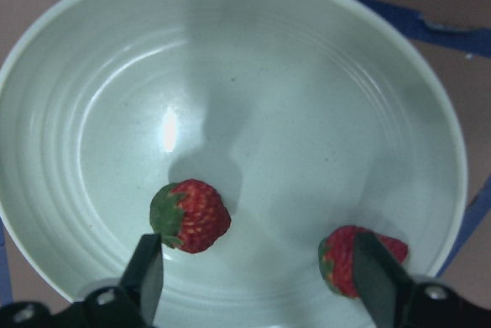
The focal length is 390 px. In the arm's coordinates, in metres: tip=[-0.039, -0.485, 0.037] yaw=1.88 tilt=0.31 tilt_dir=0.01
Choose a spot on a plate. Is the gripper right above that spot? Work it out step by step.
Plate: pixel (240, 76)
Going straight down, the gripper lands at: (260, 206)
Error right in the picture ~ -0.008 m
Error up in the picture ~ 0.063 m
Picture right, in the arm's axes = (cos(yaw), sin(yaw)) = (cos(1.88), sin(1.88)) = (-0.304, 0.953)
Picture up, in the arm's axes = (-sin(yaw), cos(yaw)) = (-0.953, -0.304)
Move = error right * picture right + error up * picture up = -0.008 * (-0.304, 0.953) + 0.063 * (-0.953, -0.304) = (-0.058, -0.027) m
Target = tip + move = (-0.039, -0.485) + (-0.058, -0.027) = (-0.097, -0.512) m
Length of the move = sqrt((-0.058)**2 + (-0.027)**2) = 0.064 m
Lined up (within 0.02 m)? 0.064 >= 0.02, so no
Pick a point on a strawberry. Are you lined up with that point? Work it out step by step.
Strawberry: pixel (190, 215)
Going straight down, the gripper lands at: (260, 206)
Error right in the picture ~ -0.027 m
Error up in the picture ~ 0.011 m, ignoring height (the point only appears below the landing spot because of the viewpoint)
Picture right, in the arm's axes = (cos(yaw), sin(yaw)) = (cos(1.88), sin(1.88)) = (-0.304, 0.953)
Picture up, in the arm's axes = (-sin(yaw), cos(yaw)) = (-0.953, -0.304)
Move = error right * picture right + error up * picture up = -0.027 * (-0.304, 0.953) + 0.011 * (-0.953, -0.304) = (-0.002, -0.029) m
Target = tip + move = (-0.039, -0.485) + (-0.002, -0.029) = (-0.041, -0.514) m
Length of the move = sqrt((-0.002)**2 + (-0.029)**2) = 0.029 m
Lined up (within 0.02 m)? 0.029 >= 0.02, so no
